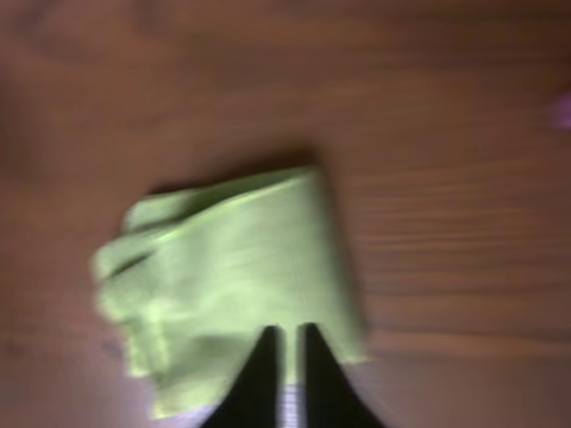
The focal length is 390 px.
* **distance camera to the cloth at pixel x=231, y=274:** 0.267 m
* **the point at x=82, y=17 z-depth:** 0.261 m
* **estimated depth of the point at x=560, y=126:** 0.232 m
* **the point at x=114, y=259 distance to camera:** 0.276 m
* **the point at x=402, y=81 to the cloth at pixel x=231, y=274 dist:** 0.169 m
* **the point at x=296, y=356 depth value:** 0.266 m
